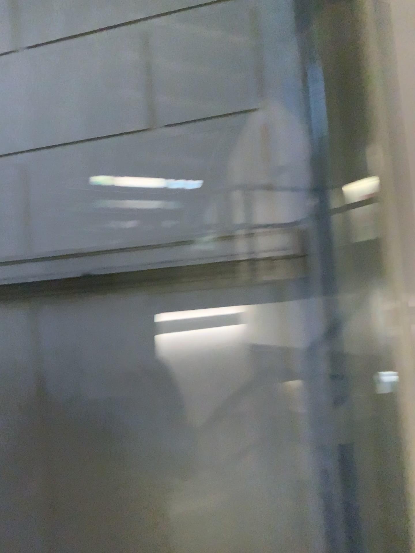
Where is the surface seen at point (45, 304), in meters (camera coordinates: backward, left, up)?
(-1.68, 0.59, -0.12)

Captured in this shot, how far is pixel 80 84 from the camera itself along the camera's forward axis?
5.58 feet

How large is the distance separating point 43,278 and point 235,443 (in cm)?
86

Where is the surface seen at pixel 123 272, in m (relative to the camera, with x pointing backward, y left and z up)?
(-1.62, 0.29, -0.01)

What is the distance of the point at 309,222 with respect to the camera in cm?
146

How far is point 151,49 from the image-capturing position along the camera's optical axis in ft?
5.42

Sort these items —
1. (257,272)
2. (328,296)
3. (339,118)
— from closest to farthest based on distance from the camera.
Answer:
(339,118) → (328,296) → (257,272)

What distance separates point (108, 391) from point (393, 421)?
0.93 meters

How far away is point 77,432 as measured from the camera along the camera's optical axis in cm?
166

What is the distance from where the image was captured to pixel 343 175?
136cm

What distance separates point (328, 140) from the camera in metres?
1.39

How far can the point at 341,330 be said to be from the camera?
4.41 ft

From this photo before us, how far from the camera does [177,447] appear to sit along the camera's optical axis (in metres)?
1.56

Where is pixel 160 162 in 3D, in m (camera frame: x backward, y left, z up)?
(-1.62, 0.16, 0.38)

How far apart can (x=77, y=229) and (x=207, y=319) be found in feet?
1.89

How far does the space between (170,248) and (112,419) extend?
0.64 metres

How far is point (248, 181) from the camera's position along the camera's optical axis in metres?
1.56

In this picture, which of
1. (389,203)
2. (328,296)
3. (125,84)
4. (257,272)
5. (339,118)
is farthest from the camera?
(125,84)

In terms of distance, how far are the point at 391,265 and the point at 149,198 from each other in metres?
1.07

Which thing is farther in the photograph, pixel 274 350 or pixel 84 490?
pixel 84 490

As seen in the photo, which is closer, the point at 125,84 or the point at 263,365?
the point at 263,365

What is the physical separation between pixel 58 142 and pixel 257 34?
80cm
